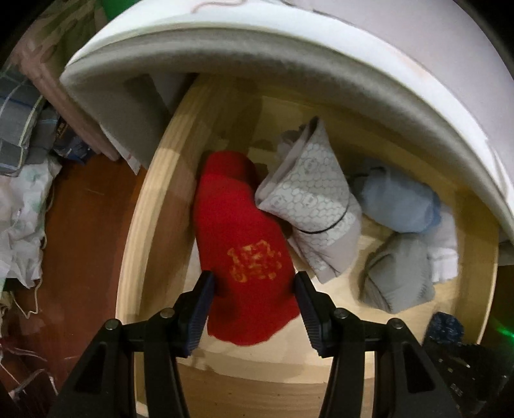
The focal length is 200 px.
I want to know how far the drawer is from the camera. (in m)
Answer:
0.149
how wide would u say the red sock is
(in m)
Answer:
0.058
